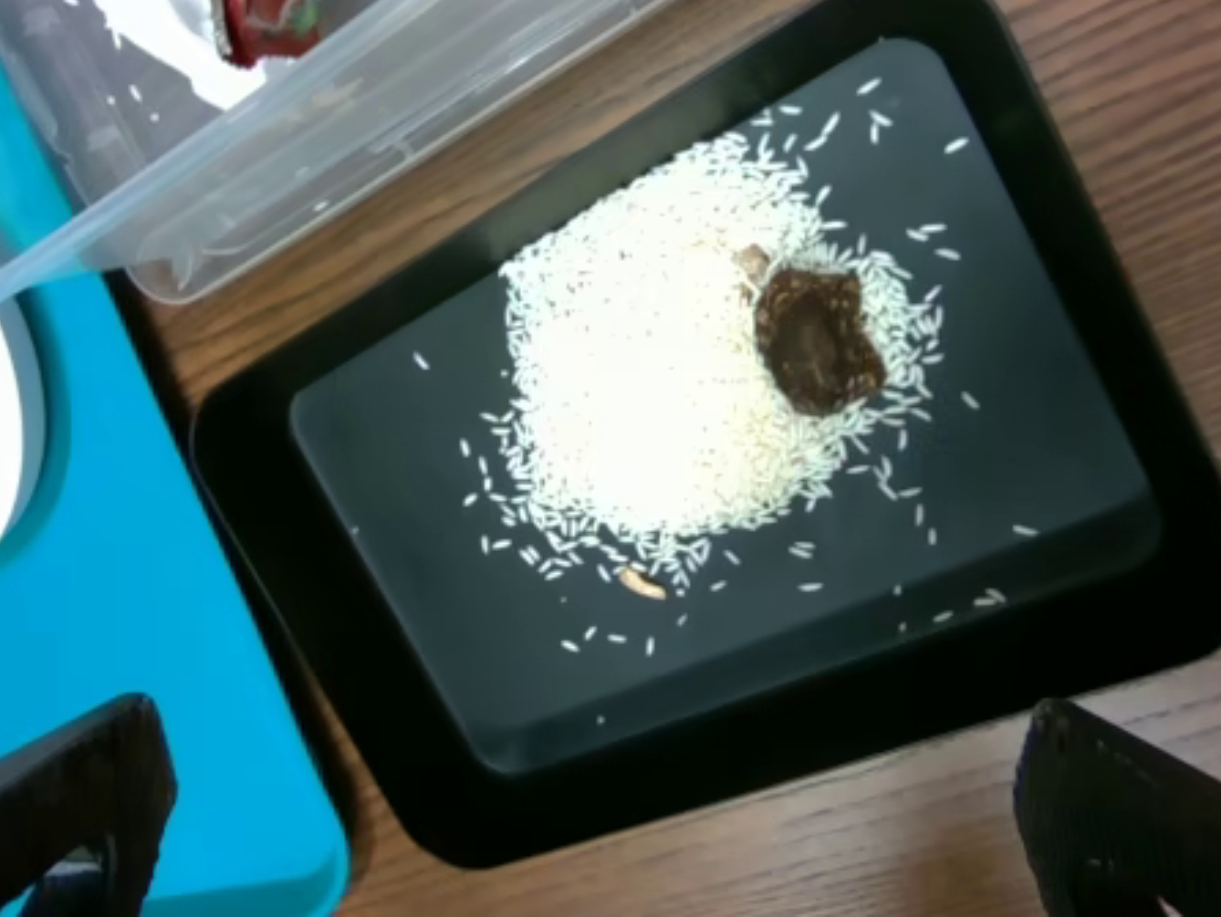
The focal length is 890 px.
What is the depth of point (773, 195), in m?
0.258
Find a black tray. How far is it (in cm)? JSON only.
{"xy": [537, 748], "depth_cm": 33.2}
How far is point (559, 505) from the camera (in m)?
0.304
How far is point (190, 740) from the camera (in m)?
0.383
